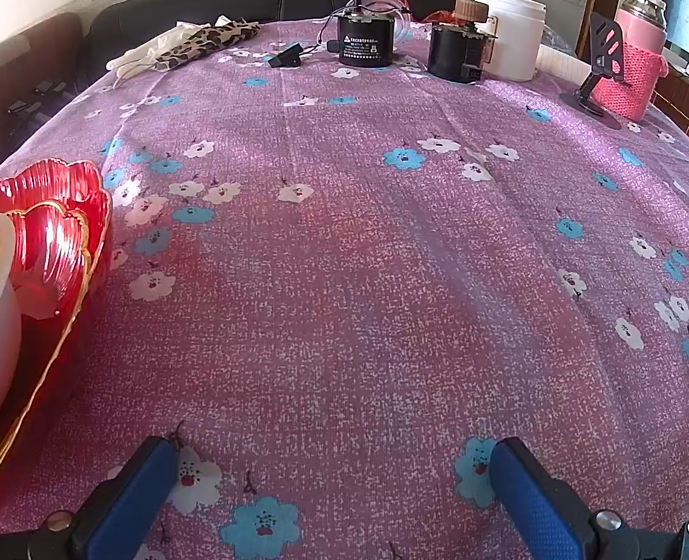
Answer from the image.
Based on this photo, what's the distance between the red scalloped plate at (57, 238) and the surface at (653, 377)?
29.3cm
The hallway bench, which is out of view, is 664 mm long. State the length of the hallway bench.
664 mm
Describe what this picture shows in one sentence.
A gripper's two blue-padded fingers reach over a table covered with a purple floral cloth, with shiny red scalloped dishes on the left and bottles, black containers and a leopard-print cloth toward the back.
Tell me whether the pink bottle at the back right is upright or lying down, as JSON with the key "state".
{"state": "upright"}
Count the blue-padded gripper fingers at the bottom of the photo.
There are two blue-padded gripper fingers.
